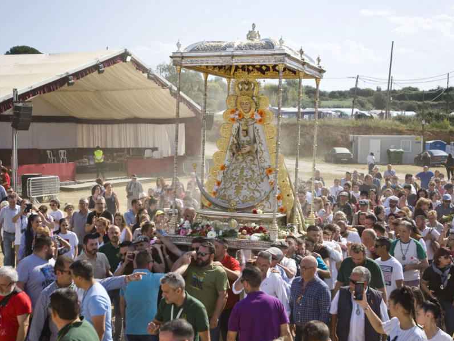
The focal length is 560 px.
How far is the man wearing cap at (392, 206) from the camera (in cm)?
1090.6
